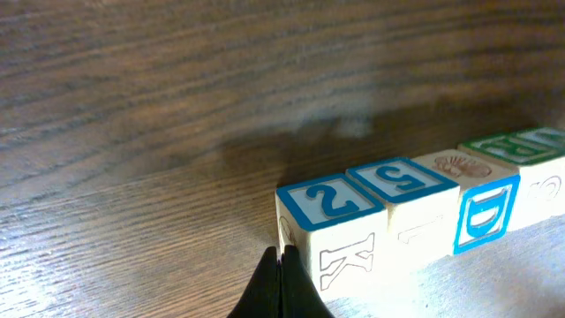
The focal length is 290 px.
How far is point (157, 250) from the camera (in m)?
0.10
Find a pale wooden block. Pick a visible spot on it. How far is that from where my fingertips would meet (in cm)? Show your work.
Where the fingertips would meet: at (279, 261), depth: about 9.5 cm
Pale wooden block: at (528, 150), depth: about 11.9 cm
Forward = object depth - fingertip depth = 11.9 - 9.5 = 2.4 cm
Right of the fingertips: about 10.5 cm
Down from the fingertips: about -3.8 cm
Total distance = sqrt(forward^2 + right^2 + down^2) = sqrt(2.4^2 + 10.5^2 + (-3.8)^2) = 11.4 cm
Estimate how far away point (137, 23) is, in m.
0.08
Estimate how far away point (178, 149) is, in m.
0.09
